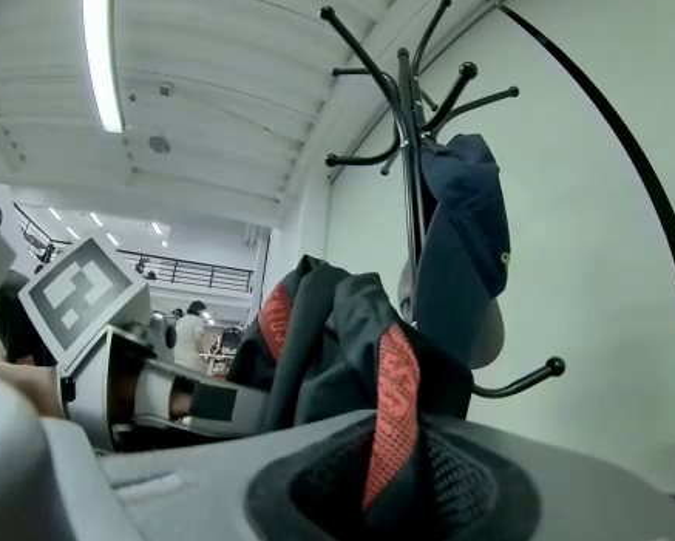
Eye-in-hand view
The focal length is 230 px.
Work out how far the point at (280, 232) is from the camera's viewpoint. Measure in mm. 3088 millimeters
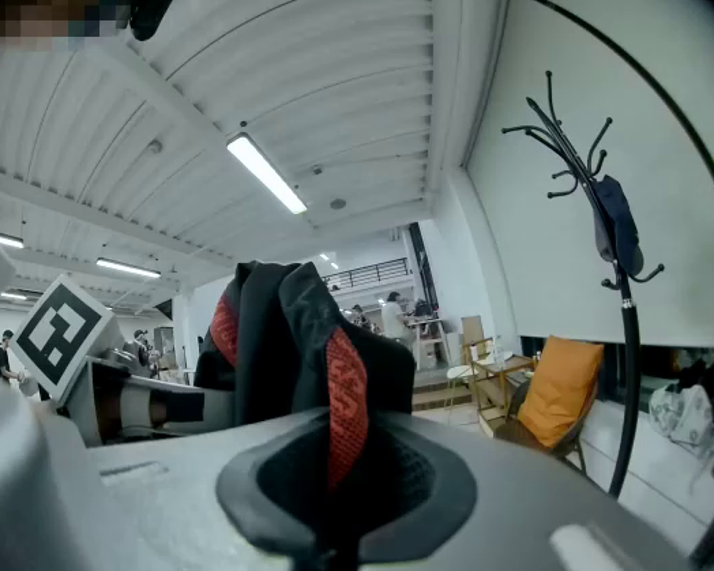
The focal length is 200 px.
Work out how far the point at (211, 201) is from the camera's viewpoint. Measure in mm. 2158 millimeters
